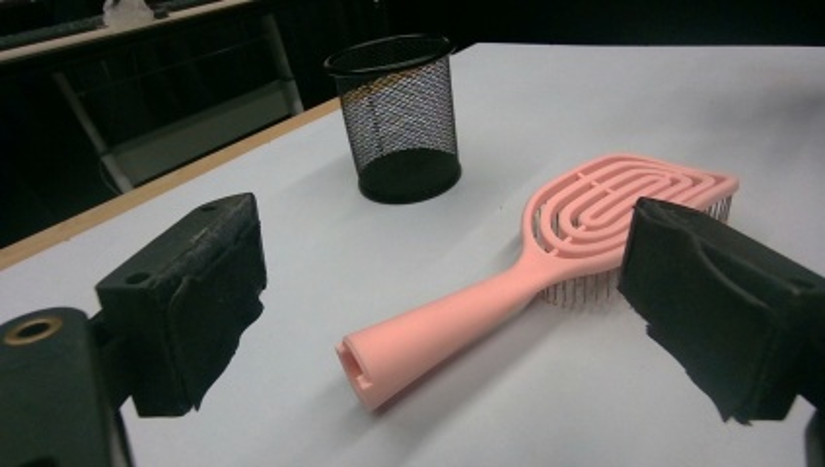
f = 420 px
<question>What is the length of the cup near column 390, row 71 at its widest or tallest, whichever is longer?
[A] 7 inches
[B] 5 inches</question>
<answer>B</answer>
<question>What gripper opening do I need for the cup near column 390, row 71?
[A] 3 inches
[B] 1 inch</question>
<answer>A</answer>
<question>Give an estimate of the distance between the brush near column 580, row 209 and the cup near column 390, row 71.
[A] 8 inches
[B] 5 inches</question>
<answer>B</answer>
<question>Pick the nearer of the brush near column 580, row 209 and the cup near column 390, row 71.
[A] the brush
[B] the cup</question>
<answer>A</answer>
